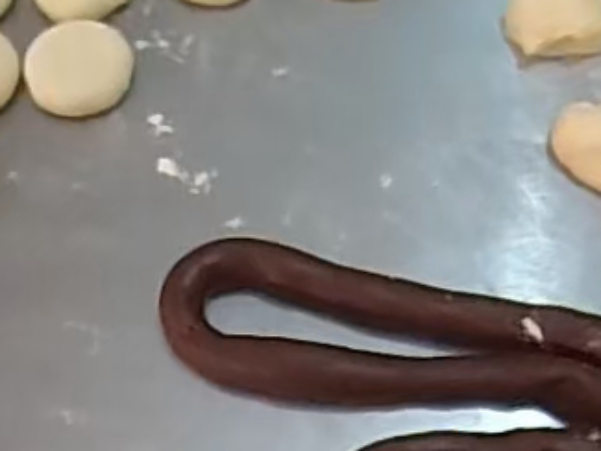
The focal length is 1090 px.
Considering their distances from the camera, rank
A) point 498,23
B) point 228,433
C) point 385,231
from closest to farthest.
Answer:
1. point 228,433
2. point 385,231
3. point 498,23

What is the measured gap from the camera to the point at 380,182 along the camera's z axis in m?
0.655

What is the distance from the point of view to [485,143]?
0.668m

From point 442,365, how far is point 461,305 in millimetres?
34

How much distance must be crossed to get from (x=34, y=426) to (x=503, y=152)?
0.319m

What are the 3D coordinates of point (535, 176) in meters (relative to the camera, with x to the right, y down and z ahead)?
(0.139, -0.029, 0.656)

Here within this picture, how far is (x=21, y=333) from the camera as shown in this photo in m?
0.598

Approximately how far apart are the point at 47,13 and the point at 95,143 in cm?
11.2

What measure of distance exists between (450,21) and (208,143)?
182 millimetres

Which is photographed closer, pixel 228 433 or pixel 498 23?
pixel 228 433

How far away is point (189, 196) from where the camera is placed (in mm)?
647

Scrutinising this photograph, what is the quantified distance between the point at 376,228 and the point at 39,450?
0.750 ft

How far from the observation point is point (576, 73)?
27.22 inches

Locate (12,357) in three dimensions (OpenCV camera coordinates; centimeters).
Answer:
(-15.9, 7.3, 59.2)

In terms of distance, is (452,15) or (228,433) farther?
(452,15)

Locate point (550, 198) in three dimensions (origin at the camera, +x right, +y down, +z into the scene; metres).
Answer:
(0.147, -0.016, 0.649)

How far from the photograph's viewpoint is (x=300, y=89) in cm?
68.8

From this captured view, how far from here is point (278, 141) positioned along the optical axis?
0.670 meters

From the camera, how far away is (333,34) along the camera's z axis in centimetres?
70.9

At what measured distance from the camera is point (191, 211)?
64.1 centimetres

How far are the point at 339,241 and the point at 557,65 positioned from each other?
18.6 centimetres

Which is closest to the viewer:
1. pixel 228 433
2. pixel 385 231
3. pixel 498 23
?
pixel 228 433
